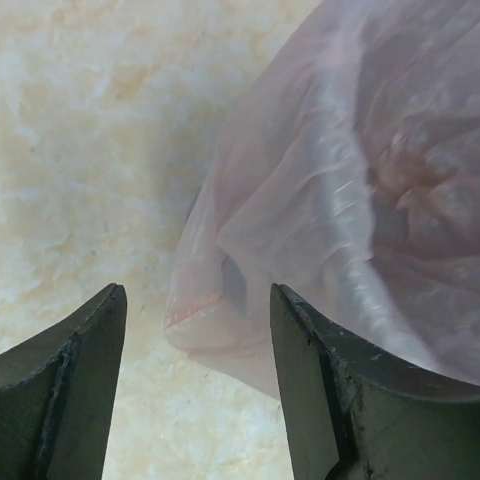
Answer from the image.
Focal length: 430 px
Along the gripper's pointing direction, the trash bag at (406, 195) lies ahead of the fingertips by 18 centimeters.
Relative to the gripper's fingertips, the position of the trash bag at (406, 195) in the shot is higher.
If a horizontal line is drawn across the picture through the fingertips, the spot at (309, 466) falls below it.
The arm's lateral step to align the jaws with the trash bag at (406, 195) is 18 centimeters to the right.
